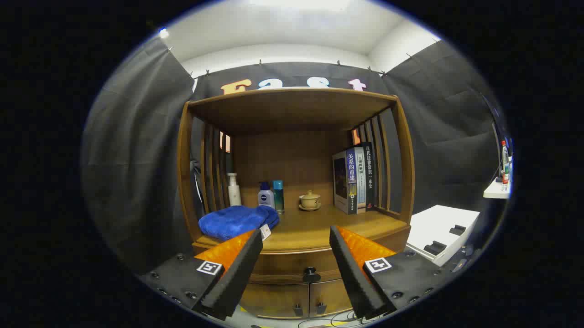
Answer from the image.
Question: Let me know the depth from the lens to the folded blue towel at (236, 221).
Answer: about 310 mm

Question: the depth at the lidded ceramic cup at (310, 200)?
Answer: about 565 mm

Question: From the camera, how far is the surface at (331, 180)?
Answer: about 664 mm

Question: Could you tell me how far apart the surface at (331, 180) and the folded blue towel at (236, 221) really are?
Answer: about 471 mm

